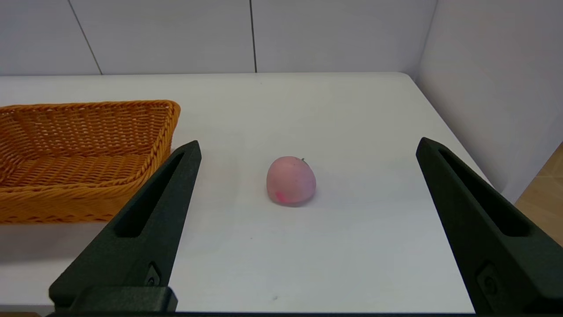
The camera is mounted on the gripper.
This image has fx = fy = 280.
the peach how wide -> 6.1 cm
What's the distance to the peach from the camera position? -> 33.7 cm
